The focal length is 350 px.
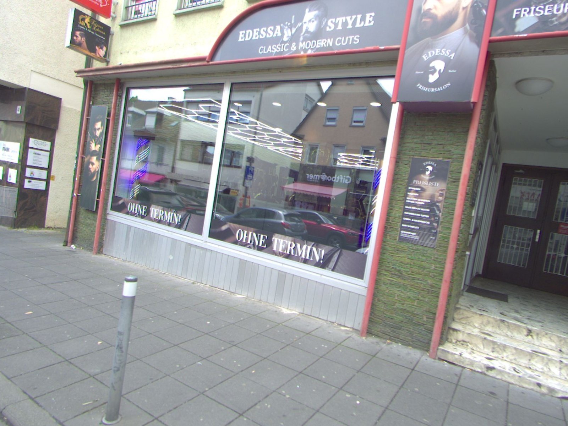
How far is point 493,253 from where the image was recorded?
716 cm

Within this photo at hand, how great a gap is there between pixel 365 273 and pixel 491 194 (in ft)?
12.4

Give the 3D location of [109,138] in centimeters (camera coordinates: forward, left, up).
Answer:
(729, 349, 143)

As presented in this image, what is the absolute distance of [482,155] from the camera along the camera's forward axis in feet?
12.6

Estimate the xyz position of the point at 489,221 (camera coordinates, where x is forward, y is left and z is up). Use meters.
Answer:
(7.12, -4.30, -0.17)

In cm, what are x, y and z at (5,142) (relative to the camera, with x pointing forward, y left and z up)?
(1051, 793, 193)

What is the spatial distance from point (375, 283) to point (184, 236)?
345 cm

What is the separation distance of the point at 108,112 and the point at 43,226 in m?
5.04

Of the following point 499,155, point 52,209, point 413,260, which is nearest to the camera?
point 413,260

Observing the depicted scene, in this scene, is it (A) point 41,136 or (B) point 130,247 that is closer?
(B) point 130,247

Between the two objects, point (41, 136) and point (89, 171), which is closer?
point (89, 171)

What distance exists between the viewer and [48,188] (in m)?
10.5

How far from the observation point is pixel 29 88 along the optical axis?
982 cm

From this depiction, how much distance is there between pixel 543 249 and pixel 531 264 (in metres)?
0.35

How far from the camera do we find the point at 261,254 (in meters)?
5.15

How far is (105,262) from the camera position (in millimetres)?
6826

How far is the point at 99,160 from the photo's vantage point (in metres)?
7.43

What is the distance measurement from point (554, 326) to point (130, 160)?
25.5 feet

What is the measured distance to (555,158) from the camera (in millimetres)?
6681

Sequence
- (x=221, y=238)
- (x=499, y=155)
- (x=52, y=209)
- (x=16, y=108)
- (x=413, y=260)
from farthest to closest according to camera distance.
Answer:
1. (x=52, y=209)
2. (x=16, y=108)
3. (x=499, y=155)
4. (x=221, y=238)
5. (x=413, y=260)

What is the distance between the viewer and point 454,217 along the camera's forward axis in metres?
3.70

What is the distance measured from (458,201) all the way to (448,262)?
0.64 metres

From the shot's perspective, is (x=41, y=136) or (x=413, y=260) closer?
(x=413, y=260)
